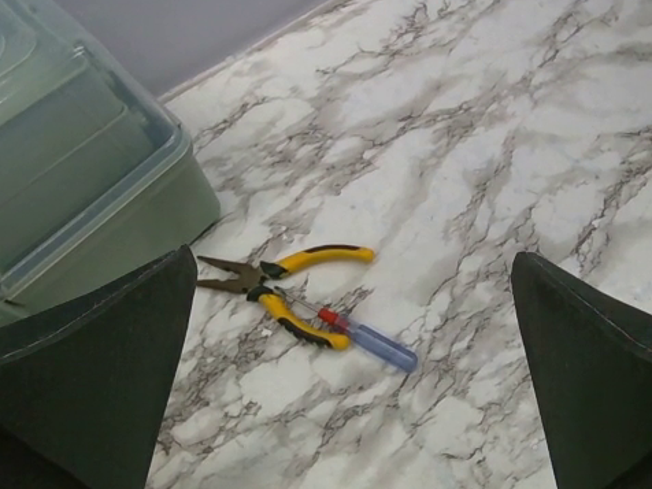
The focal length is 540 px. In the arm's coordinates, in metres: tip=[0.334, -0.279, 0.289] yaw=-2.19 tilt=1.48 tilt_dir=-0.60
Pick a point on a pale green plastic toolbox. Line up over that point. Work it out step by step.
Pale green plastic toolbox: pixel (69, 180)
Where the gripper would land: (426, 445)
Gap right in the image ≈ -0.226 m
Gap up in the image ≈ 0.147 m
Image right, in the arm's axes = (cos(yaw), sin(yaw)) = (cos(-2.19), sin(-2.19)) = (-0.580, -0.814)
Image up, in the arm's axes = (-sin(yaw), cos(yaw)) = (0.814, -0.580)
Move = gap right × image right + gap up × image up = -0.226 × (-0.580, -0.814) + 0.147 × (0.814, -0.580) = (0.251, 0.099) m
New position = tip + move = (0.334, -0.279) + (0.251, 0.099) = (0.585, -0.180) m
Length of the move = √(0.251² + 0.099²) = 0.270 m
Lined up to begin with (within 0.02 m)? 0.270 ≥ 0.02, so no
